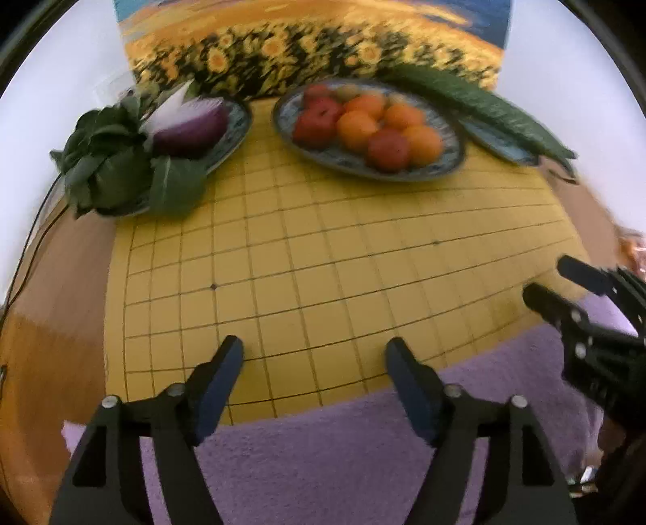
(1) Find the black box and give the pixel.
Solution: No black box in this image
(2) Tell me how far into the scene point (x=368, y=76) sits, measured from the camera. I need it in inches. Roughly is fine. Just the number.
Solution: 9
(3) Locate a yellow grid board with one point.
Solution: (x=323, y=263)
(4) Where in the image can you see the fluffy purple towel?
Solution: (x=323, y=465)
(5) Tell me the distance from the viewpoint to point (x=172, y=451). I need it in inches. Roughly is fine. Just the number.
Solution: 2
